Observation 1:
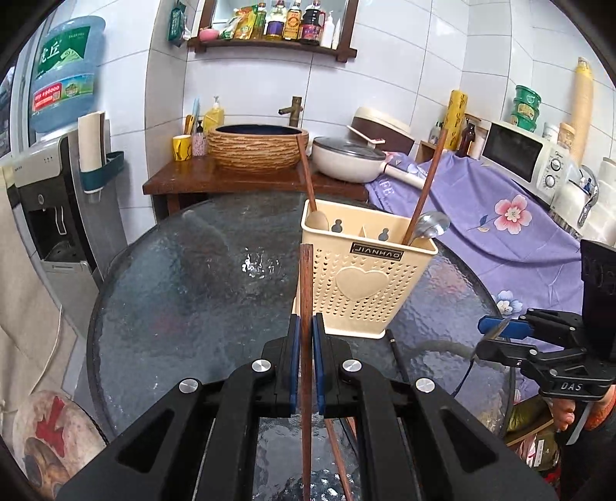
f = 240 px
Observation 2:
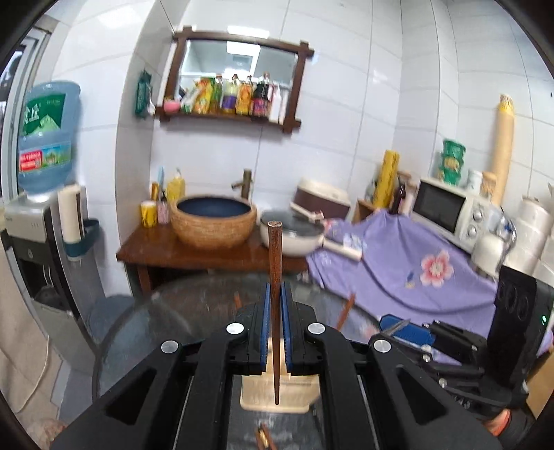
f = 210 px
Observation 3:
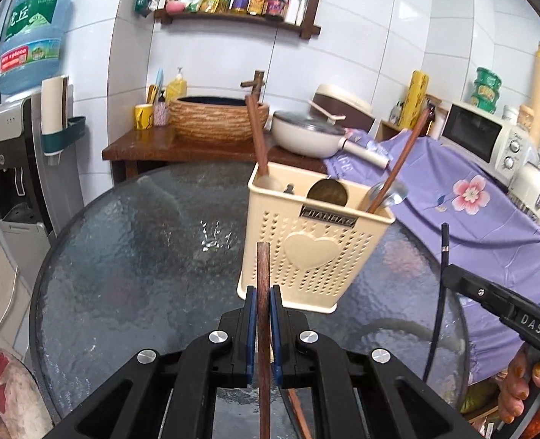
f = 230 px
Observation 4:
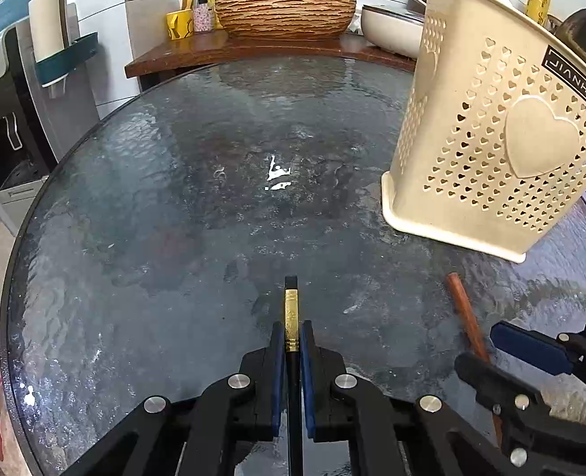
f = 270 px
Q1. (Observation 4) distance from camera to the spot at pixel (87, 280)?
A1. Roughly 13.8 centimetres from the viewpoint.

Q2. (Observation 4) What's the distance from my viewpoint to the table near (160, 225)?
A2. 16.8 centimetres.

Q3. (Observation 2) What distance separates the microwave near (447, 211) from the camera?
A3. 75.6 centimetres, roughly.

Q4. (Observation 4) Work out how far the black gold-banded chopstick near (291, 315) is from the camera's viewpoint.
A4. I'd say 12.0 centimetres.

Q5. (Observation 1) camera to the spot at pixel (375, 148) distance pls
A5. The spot at pixel (375, 148) sits about 82.5 centimetres away.

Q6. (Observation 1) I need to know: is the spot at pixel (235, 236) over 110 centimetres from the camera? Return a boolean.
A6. False

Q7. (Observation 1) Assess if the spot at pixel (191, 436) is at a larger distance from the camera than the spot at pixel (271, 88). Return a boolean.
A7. False

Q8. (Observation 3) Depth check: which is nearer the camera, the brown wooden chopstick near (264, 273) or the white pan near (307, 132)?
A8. The brown wooden chopstick is the nearer one.

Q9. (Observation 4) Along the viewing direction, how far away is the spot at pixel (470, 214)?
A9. 15.0 centimetres, roughly.

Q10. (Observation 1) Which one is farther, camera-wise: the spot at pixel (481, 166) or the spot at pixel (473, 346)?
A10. The spot at pixel (481, 166) is further.

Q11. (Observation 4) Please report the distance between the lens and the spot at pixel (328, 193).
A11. 19.4 centimetres.

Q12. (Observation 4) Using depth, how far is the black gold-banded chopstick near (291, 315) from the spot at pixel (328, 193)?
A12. Roughly 10.4 centimetres.

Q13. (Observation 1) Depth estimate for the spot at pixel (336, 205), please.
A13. Somewhere near 26.5 centimetres.

